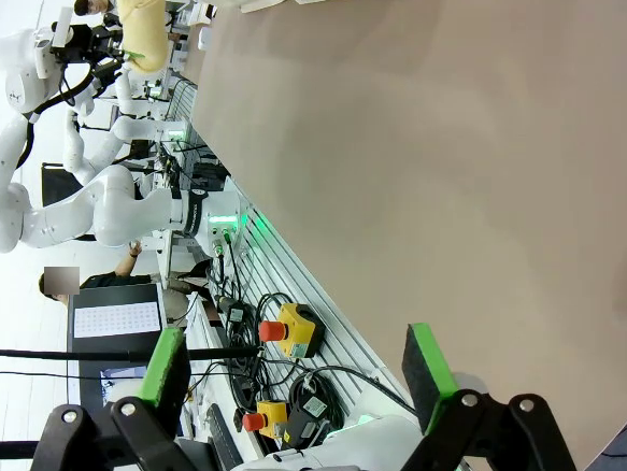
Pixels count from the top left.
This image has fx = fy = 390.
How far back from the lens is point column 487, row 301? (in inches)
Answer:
Roughly 9.5 in.
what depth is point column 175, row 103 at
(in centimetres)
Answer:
Looks like 249.2 cm.
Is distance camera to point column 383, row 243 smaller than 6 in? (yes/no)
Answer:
no
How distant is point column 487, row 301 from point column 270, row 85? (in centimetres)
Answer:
~48.4 cm
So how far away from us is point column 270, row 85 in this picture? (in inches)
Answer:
Somewhere near 23.1 in.
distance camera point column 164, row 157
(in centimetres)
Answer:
Its depth is about 218.6 cm.
